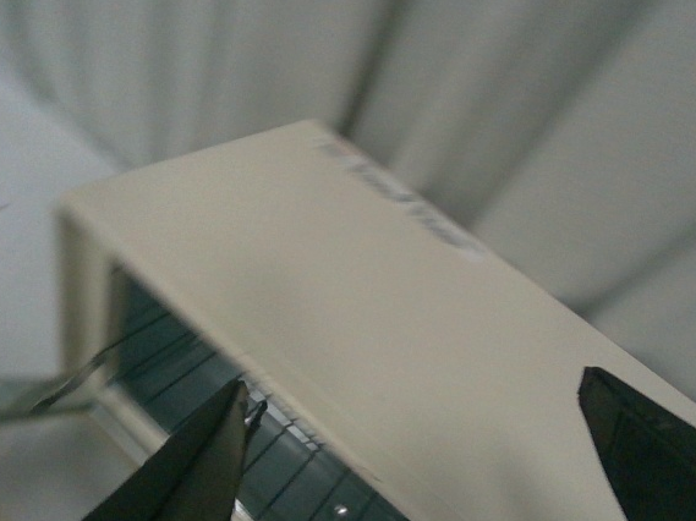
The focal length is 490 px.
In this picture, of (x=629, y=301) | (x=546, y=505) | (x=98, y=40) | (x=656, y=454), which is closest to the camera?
(x=656, y=454)

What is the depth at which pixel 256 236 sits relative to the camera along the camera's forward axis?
25.5 centimetres

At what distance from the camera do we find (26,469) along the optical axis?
0.313 m

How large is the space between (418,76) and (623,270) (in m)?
0.183

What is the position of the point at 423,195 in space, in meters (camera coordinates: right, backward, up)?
(0.055, -0.355, 0.047)

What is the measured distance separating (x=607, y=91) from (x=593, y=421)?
21.6 cm

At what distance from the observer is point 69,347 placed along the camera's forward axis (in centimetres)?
30.0

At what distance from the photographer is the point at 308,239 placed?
0.269 metres

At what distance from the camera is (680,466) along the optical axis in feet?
0.234

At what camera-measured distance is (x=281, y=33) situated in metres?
0.348

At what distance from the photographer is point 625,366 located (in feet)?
0.972

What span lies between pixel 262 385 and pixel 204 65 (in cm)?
30.5

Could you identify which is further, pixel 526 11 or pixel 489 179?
pixel 489 179

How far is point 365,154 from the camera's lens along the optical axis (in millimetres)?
379

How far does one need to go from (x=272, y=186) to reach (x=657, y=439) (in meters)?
0.246

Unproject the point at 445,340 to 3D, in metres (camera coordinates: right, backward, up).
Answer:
(0.051, -0.252, -0.042)

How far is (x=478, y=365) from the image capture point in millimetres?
249

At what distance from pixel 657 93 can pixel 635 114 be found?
0.043ft

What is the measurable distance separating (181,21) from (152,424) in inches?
12.16

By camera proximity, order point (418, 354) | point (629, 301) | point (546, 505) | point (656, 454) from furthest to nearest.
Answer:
point (629, 301), point (418, 354), point (546, 505), point (656, 454)

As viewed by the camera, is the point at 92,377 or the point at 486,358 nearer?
the point at 486,358

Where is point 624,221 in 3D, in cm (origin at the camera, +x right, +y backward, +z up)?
(16.2, -28.2, 2.3)

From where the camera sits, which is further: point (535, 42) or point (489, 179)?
point (489, 179)
